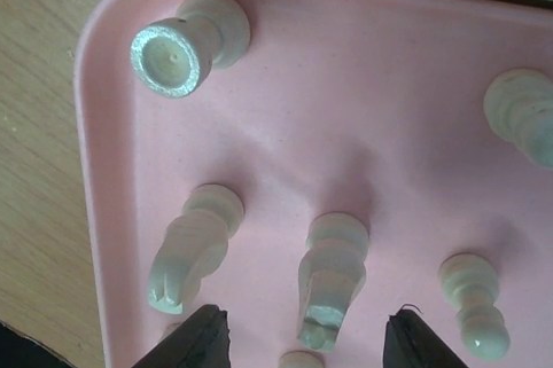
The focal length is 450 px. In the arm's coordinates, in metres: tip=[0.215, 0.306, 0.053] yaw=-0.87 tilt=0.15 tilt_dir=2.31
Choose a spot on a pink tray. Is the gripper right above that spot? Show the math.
Pink tray: pixel (347, 110)
Going straight down, the gripper lands at: (311, 330)
Gap right in the picture ~ 0.003 m
Gap up in the picture ~ 0.037 m
Picture right, in the arm's axes = (cos(yaw), sin(yaw)) = (cos(-0.87), sin(-0.87)) = (0.645, -0.764)
Picture up, in the arm's axes = (-sin(yaw), cos(yaw)) = (0.764, 0.645)
Move = gap right * picture right + gap up * picture up = 0.003 * (0.645, -0.764) + 0.037 * (0.764, 0.645) = (0.030, 0.022) m
Goal = tip + move = (0.215, 0.306) + (0.030, 0.022) = (0.245, 0.328) m
Length of the move = sqrt(0.030**2 + 0.022**2) = 0.037 m
Lined up (within 0.02 m)? 0.037 >= 0.02, so no
